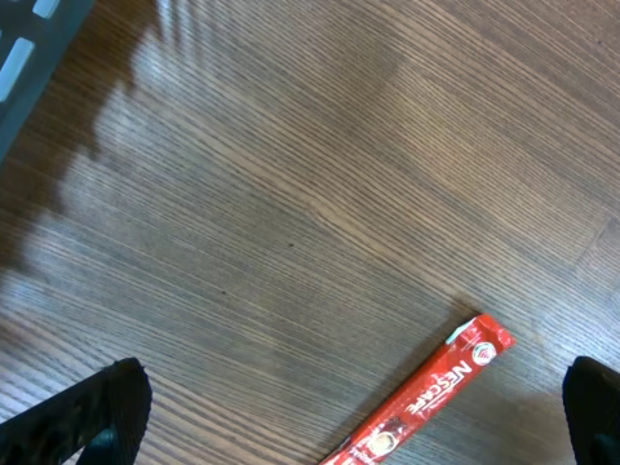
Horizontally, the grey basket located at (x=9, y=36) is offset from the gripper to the left.
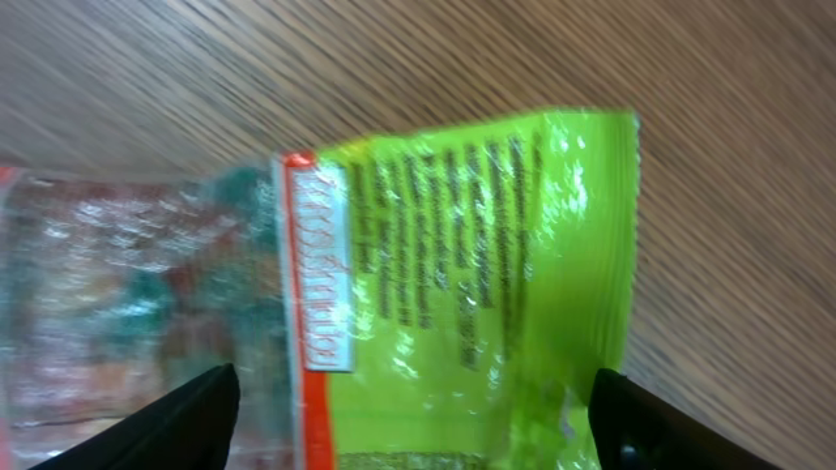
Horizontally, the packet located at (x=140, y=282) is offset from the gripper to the left.
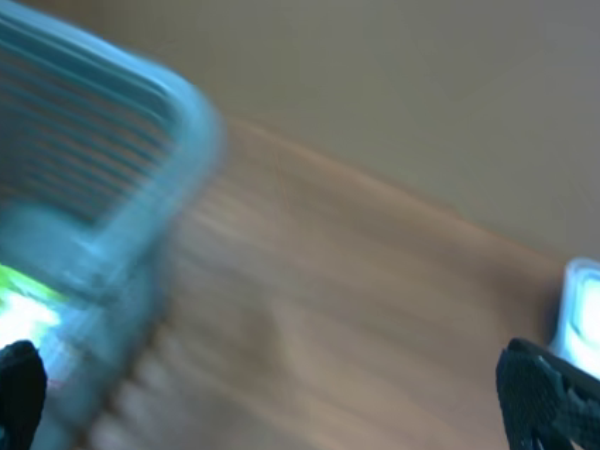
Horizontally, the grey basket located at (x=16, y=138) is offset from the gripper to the left.
